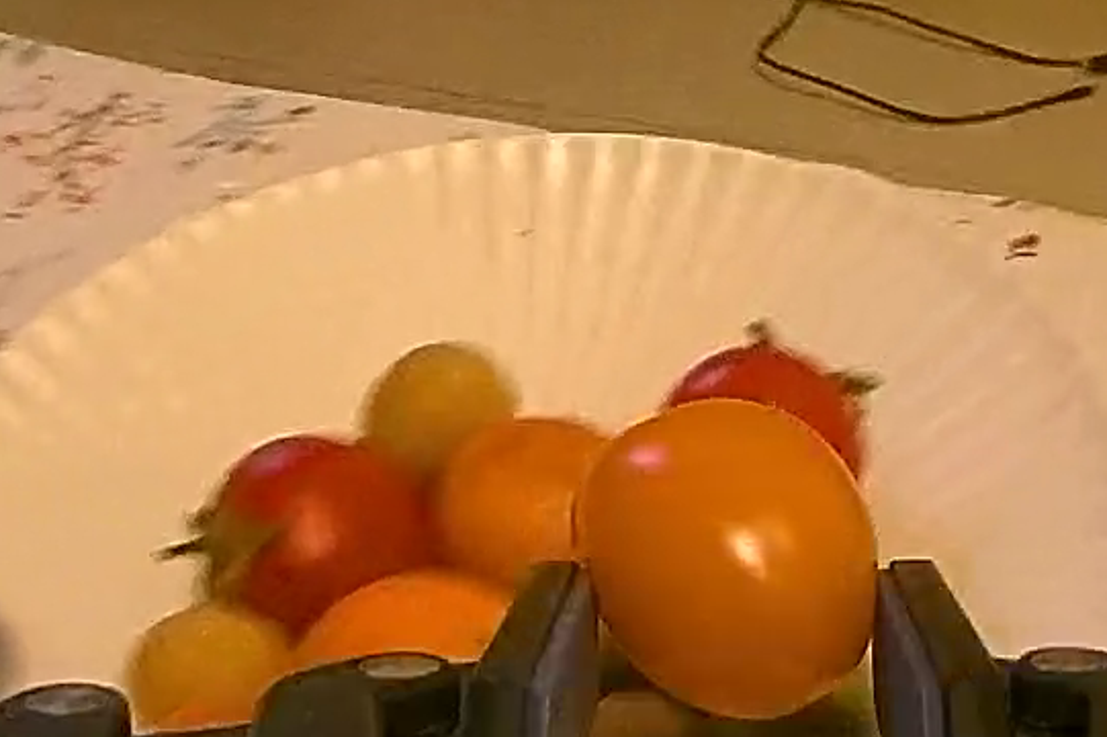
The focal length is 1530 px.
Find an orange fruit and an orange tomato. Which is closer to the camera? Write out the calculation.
Orange fruit: at (418, 613), depth: about 21.3 cm
Orange tomato: at (725, 531), depth: about 13.8 cm
Comparison: 13.8 < 21.3
Closer to the camera: orange tomato
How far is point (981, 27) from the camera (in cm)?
109.7
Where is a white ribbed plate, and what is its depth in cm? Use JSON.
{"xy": [600, 263], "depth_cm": 29.7}
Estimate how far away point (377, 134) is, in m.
0.393
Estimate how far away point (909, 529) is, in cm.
24.6
